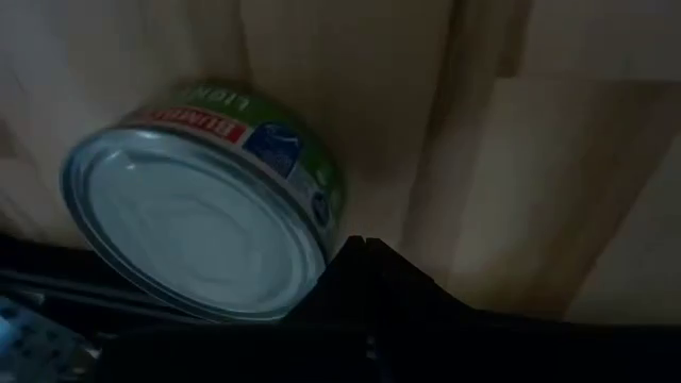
### distance from camera to the green-labelled silver-topped tin at (202, 218)?
A. 4.8cm B. 10.1cm C. 1.1cm D. 2.3cm
B

### Range to the spot at pixel (119, 96)?
A. 6.9cm B. 12.1cm
B

### Where along the depth axis is the spot at pixel (220, 215), counting from the camera?
A. 9.8cm B. 2.5cm C. 5.0cm D. 1.3cm
A

